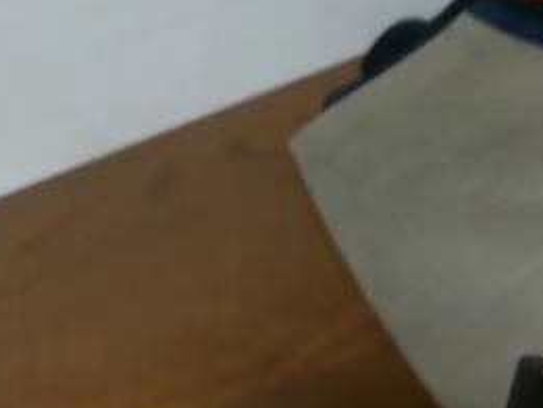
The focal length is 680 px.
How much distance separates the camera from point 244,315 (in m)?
0.518

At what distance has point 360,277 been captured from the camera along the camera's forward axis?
51.2cm

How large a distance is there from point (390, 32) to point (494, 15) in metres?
0.109

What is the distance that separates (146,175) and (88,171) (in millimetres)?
76

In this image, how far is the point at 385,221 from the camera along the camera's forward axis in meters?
0.526

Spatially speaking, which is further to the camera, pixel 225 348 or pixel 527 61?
pixel 527 61

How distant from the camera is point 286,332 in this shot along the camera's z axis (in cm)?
49.8

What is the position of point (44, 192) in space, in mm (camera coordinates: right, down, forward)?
(-241, -12, 693)

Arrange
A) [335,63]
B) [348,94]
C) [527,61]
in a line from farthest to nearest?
1. [335,63]
2. [348,94]
3. [527,61]

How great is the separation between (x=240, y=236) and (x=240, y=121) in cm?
16.8

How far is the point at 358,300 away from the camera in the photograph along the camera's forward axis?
503 millimetres

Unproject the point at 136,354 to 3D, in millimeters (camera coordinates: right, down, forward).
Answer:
(-104, 115, 511)

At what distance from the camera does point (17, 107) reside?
637 millimetres

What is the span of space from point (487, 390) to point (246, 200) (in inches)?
10.33

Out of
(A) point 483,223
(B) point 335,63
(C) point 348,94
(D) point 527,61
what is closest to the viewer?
(A) point 483,223

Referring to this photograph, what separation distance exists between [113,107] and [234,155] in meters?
0.134

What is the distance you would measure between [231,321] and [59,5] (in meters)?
0.328

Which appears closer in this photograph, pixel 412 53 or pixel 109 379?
pixel 109 379

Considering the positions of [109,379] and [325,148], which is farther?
[325,148]

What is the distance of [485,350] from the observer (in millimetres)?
442

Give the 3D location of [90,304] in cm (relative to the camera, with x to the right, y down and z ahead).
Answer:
(-15.4, 8.5, 56.1)

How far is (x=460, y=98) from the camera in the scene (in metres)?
0.576

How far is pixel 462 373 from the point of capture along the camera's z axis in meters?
0.438
